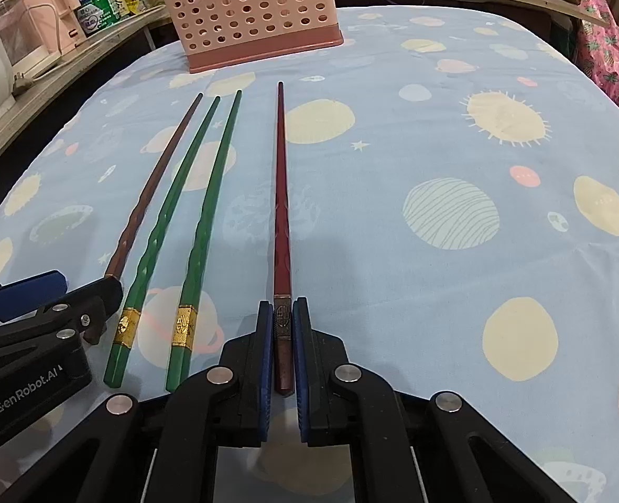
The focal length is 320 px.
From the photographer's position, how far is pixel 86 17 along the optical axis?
542mm

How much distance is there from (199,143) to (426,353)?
0.198 metres

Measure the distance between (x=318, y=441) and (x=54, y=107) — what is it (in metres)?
0.540

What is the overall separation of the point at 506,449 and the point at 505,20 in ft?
1.832

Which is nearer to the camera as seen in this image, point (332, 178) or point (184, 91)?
point (332, 178)

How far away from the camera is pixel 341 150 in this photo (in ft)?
0.612

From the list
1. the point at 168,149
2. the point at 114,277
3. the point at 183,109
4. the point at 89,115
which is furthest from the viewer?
the point at 89,115

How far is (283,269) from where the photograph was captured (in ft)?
0.463

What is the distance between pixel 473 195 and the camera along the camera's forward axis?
151 mm

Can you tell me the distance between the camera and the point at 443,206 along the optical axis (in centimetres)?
15.0

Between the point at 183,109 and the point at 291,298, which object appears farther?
the point at 183,109

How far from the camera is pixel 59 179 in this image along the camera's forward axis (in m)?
0.239

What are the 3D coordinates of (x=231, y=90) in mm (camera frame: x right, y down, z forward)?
(-69, -146, 263)

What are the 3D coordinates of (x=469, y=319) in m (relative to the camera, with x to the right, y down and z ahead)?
(0.064, 0.027, 0.116)

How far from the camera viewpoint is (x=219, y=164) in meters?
0.195

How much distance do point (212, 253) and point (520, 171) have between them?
17.7 centimetres

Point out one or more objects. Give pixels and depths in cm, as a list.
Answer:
- red chopstick (281,205): 16.5 cm

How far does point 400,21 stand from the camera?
0.337 meters
